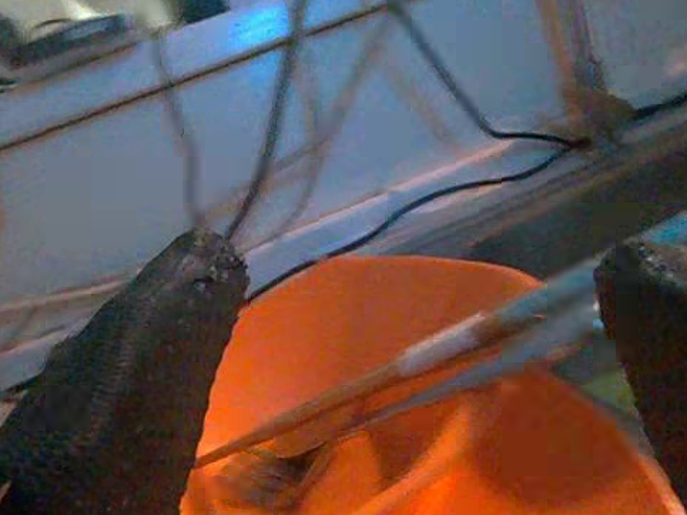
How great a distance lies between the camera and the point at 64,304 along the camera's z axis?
509 millimetres

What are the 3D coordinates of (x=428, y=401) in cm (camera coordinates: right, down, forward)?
(2.7, 4.6, 18.8)

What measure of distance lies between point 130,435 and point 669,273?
7.4 centimetres

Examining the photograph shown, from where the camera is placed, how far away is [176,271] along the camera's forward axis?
85 mm

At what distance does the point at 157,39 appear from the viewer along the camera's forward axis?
471 mm

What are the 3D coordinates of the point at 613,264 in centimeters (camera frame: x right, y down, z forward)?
(4.6, 0.1, 9.6)

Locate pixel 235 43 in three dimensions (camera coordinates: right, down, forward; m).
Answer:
(-0.090, -0.179, 0.479)

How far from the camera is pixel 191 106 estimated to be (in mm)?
486

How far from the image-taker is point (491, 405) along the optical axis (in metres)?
0.16

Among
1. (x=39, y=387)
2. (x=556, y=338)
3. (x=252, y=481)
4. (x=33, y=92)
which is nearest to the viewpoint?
(x=39, y=387)

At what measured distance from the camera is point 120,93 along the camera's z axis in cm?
47.5

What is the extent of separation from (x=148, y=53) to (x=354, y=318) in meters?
0.31

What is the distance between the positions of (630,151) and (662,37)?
0.514 ft

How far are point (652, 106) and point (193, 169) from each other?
46.1 cm

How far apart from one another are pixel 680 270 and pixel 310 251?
0.46 metres

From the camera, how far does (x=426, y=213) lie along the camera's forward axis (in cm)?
54.9

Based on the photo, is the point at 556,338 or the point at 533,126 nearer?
the point at 556,338

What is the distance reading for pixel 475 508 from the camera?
0.21 m

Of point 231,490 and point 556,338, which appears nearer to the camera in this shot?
point 556,338

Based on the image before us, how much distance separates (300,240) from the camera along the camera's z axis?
0.54 meters

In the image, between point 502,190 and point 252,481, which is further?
point 502,190

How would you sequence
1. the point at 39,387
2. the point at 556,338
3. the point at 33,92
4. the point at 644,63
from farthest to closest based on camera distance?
the point at 644,63 → the point at 33,92 → the point at 556,338 → the point at 39,387

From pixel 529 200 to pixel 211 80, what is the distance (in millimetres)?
290
